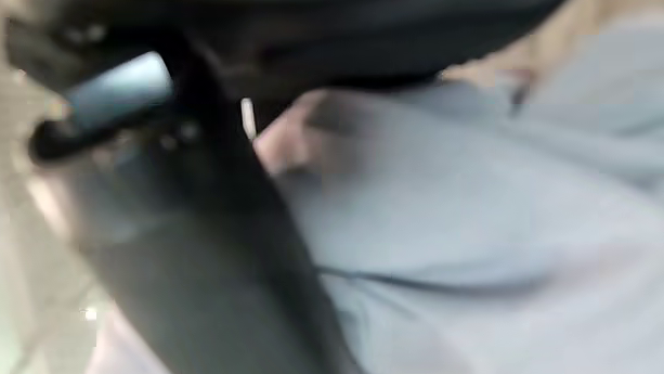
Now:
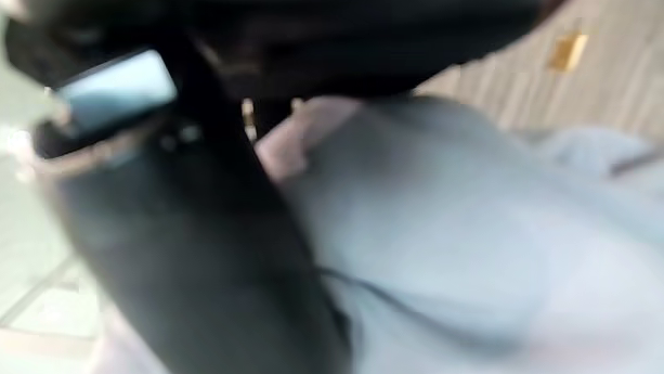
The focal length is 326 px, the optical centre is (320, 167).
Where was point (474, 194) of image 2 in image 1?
hidden
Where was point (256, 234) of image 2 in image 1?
on the gripper
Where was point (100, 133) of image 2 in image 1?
on the gripper
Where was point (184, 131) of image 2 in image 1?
on the gripper
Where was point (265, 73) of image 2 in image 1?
on the gripper
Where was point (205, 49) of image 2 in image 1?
on the gripper
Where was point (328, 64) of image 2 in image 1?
on the gripper
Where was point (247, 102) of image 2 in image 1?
on the gripper
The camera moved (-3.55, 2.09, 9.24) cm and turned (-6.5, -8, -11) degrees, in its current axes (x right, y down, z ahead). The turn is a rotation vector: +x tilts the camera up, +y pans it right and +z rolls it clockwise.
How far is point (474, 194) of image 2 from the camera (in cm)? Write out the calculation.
Same point in image 1: hidden, so can't triangulate
Depth ≈ 9.6 cm
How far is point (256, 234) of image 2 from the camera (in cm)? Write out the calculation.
Same point in image 1: it moves with the camera, so can't triangulate
Depth ≈ 6.8 cm
